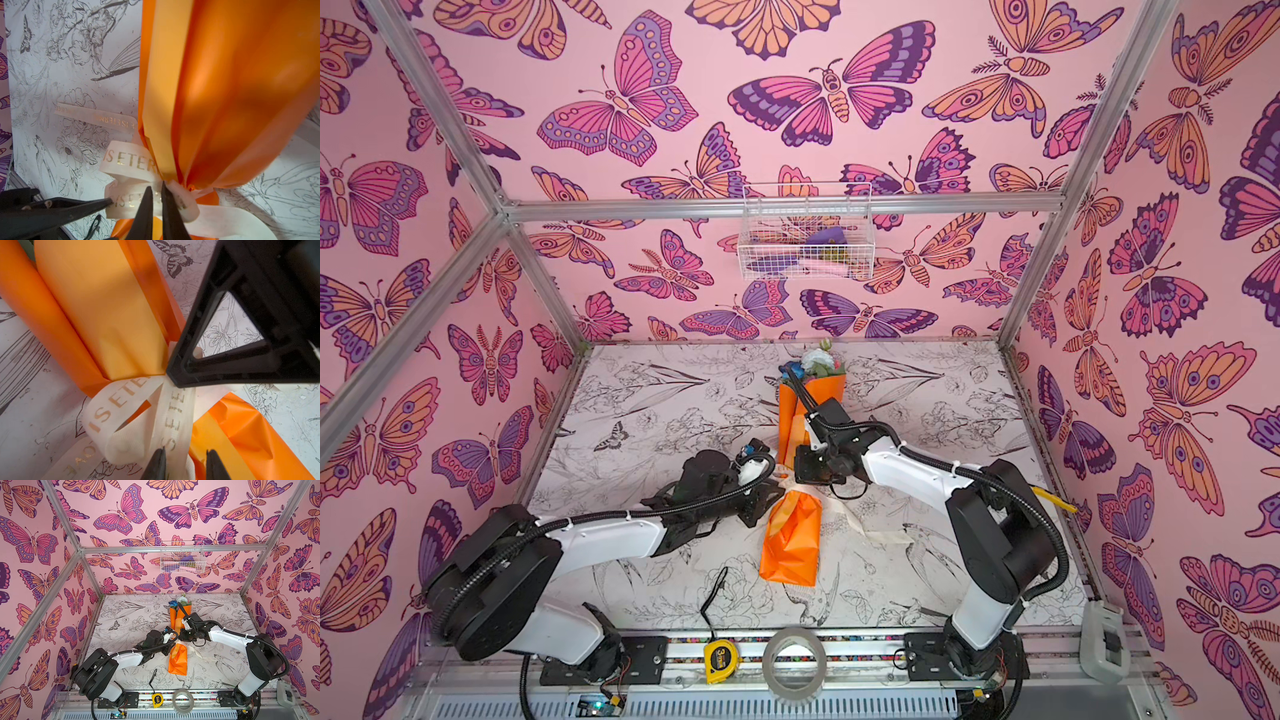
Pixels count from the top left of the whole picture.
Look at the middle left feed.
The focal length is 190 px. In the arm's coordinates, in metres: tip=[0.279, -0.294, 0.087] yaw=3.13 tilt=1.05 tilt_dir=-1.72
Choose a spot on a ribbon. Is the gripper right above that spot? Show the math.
Ribbon: at (131, 399)
Going straight down, the gripper lands at: (180, 463)
Offset right in the image: about -0.029 m
Offset up in the image: about 0.031 m
Image right, in the arm's axes = (cos(yaw), sin(yaw)) = (cos(3.13), sin(3.13)) = (-1.000, 0.012)
Image up, in the arm's axes = (-sin(yaw), cos(yaw)) = (-0.012, -1.000)
Move = offset right * image right + offset up * image up = -0.029 * (-1.000, 0.012) + 0.031 * (-0.012, -1.000) = (0.029, -0.031) m
Target = tip + move = (0.279, -0.294) + (0.029, -0.031) = (0.308, -0.325) m
Distance to move = sqrt(0.029^2 + (-0.031)^2) = 0.042 m
Lined up (within 0.02 m)? 0.042 >= 0.02, so no
